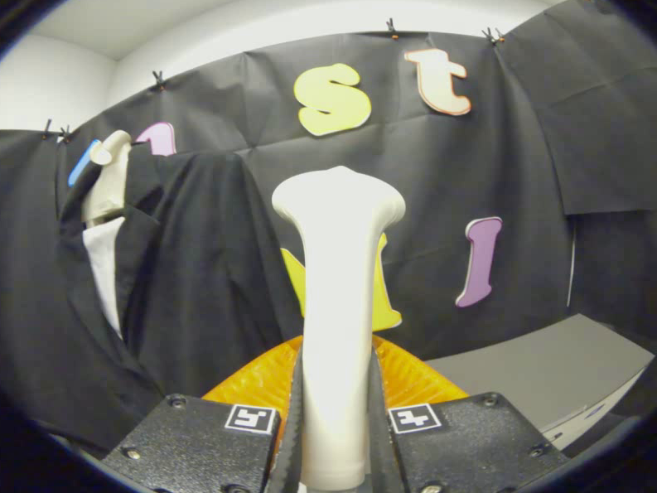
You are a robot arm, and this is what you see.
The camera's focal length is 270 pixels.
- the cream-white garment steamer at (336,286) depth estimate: 0.127m
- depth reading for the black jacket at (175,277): 0.257m
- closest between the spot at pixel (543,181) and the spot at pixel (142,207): the spot at pixel (142,207)
